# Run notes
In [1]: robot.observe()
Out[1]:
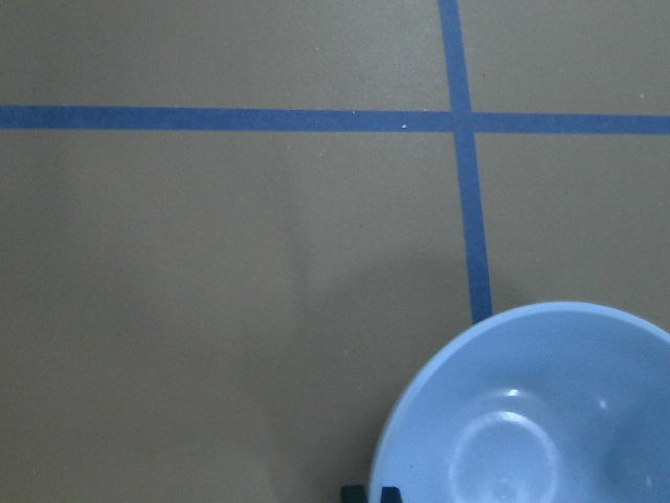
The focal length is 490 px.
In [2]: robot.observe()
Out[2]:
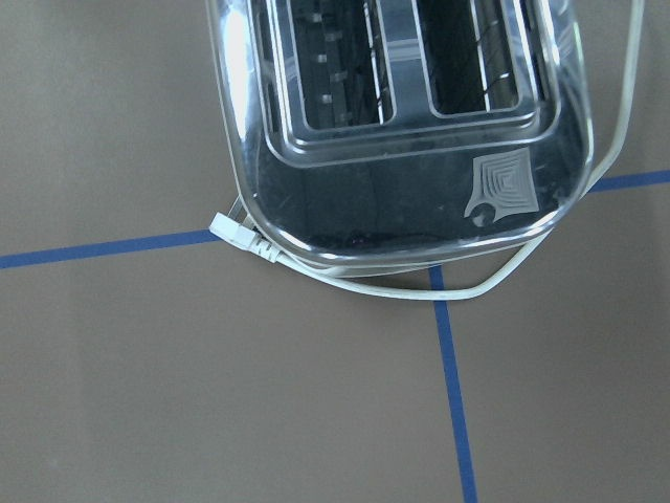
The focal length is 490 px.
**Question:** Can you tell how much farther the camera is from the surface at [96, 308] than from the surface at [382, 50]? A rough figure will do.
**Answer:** Roughly 7in.

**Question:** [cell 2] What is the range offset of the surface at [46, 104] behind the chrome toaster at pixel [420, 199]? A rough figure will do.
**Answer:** Roughly 8in.

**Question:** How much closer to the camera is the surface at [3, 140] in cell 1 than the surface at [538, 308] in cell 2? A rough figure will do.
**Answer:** 7in.

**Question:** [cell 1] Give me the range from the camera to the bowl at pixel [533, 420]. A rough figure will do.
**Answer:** Roughly 8in.

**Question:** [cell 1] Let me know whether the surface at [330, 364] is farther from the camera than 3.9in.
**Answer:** Yes.

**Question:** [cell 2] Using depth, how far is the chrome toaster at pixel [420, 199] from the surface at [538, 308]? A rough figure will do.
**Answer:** Roughly 9in.

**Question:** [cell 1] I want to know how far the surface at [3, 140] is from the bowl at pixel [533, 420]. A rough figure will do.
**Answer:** Roughly 9in.

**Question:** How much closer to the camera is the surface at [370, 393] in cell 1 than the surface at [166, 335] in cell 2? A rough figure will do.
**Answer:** 7in.

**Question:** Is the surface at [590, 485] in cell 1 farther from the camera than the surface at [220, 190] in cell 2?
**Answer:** No.

